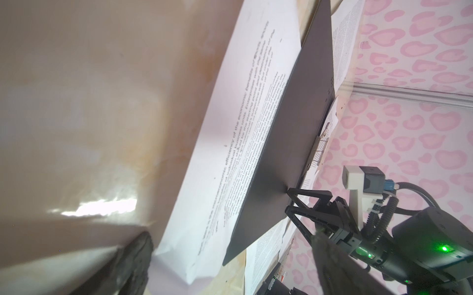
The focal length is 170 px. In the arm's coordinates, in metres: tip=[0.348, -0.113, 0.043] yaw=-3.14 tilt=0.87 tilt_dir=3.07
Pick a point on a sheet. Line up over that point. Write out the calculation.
Sheet: pixel (263, 49)
Going straight down, the gripper lands at: (187, 207)
Offset right in the image ≈ 0.082 m
Offset up in the image ≈ 0.089 m
Image right, in the arm's axes = (cos(yaw), sin(yaw)) = (cos(-3.14), sin(-3.14)) = (-1.000, -0.002)
Image up, in the arm's axes = (-sin(yaw), cos(yaw)) = (0.002, -1.000)
Move = offset right × image right + offset up × image up = 0.082 × (-1.000, -0.002) + 0.089 × (0.002, -1.000) = (-0.082, -0.089) m
New position = tip + move = (0.348, -0.113) + (-0.082, -0.089) = (0.266, -0.202) m
Length of the move = √((-0.082)² + (-0.089)²) = 0.121 m
Lined up to begin with (within 0.02 m)? 0.121 ≥ 0.02, so no
